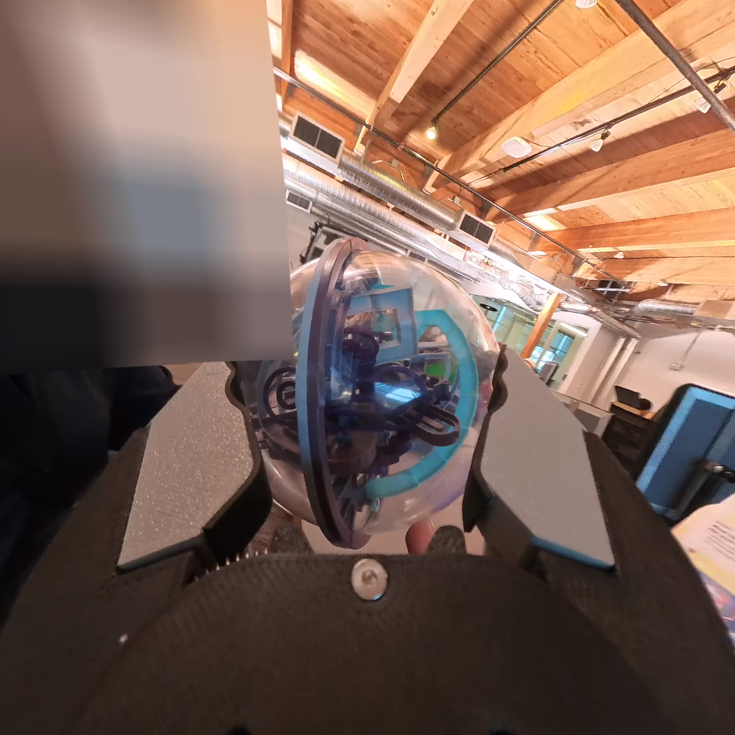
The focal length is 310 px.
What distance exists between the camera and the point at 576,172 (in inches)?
150.93

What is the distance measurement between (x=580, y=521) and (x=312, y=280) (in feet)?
0.356

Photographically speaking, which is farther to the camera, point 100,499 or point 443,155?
point 443,155

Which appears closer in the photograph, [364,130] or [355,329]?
[355,329]

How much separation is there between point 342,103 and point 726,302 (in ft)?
19.894

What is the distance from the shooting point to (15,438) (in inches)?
9.70

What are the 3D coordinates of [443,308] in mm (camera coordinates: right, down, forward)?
(34, -27, 138)

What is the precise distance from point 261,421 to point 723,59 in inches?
150.61

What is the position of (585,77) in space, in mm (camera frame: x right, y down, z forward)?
(1741, -2316, 2463)

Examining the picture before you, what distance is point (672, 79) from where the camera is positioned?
2.367 meters

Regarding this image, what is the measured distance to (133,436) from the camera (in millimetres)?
81

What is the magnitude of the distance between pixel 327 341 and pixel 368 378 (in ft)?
0.074

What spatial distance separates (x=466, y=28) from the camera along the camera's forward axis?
259.9cm

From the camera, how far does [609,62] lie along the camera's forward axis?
229.0cm

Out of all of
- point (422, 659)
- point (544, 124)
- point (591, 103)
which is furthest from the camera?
point (544, 124)

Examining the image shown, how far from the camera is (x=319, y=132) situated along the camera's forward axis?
395.1 cm

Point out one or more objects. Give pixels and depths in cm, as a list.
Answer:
- wooden ceiling [557, 119]: 266.7 cm
- blue partition [684, 449]: 69.6 cm
- maze ball [378, 397]: 12.4 cm

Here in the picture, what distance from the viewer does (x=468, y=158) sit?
12.993 ft
